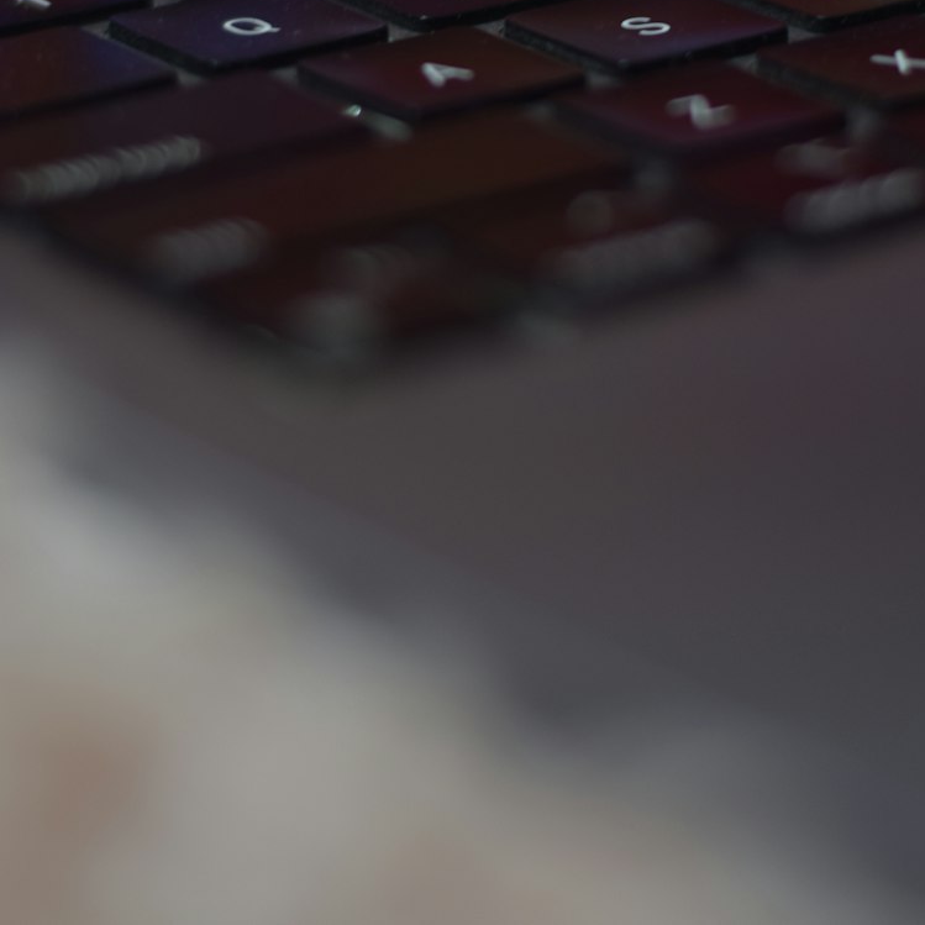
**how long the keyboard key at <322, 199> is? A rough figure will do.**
I make the keyboard key at <322, 199> about 4 cm.

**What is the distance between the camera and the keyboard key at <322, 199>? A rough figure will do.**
Somewhere near 23 cm.

